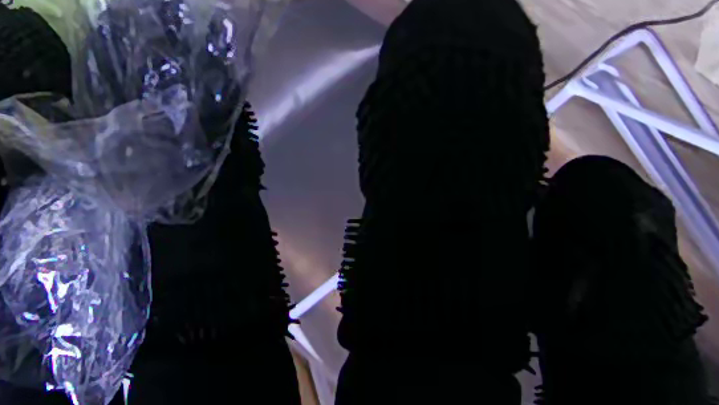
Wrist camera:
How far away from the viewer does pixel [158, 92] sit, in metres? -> Pixel [158, 92] sits about 0.092 m away.
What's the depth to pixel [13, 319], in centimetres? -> Estimated at 9.8 cm.
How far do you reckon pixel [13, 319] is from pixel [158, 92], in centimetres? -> Just about 3.9 cm.
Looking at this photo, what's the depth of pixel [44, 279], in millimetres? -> 96 mm or so.
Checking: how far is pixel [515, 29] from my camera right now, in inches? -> The camera is 3.6 in from pixel [515, 29].
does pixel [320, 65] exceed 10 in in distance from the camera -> Yes.
